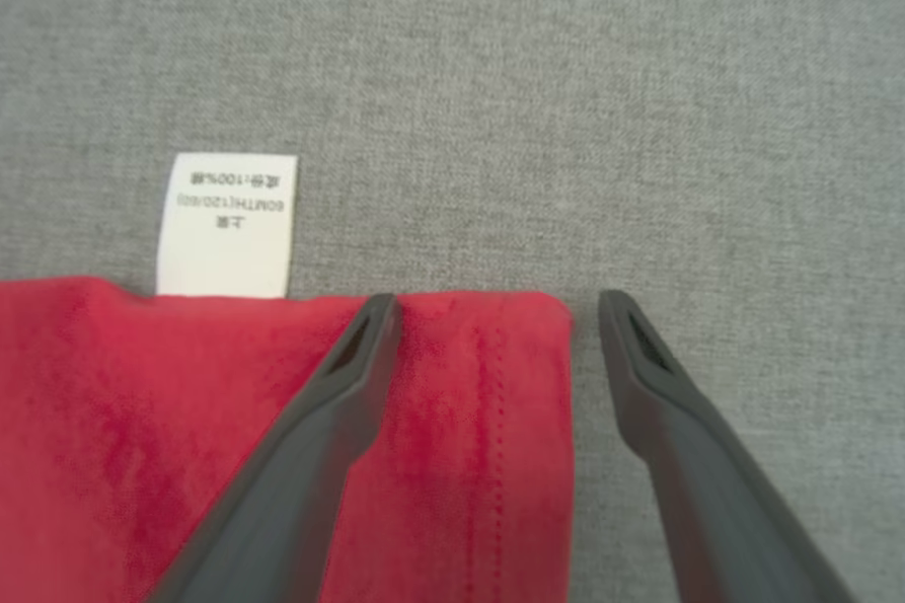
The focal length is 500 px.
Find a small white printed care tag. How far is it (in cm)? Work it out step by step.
Position in the image: (228, 209)
Edge pixels: (223, 295), (229, 154)
Apparent size = √((229 − 223)² + (295 − 154)²) = 141 px
Physical size ≈ 3.1 cm
Distance = focal length × physical size / apparent size = 500 × 3.1 / 141 = 11.0 cm
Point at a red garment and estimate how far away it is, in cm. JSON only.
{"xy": [57, 406], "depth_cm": 9.3}
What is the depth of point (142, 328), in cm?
9.8
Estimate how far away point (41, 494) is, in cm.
9.0
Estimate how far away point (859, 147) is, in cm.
11.8
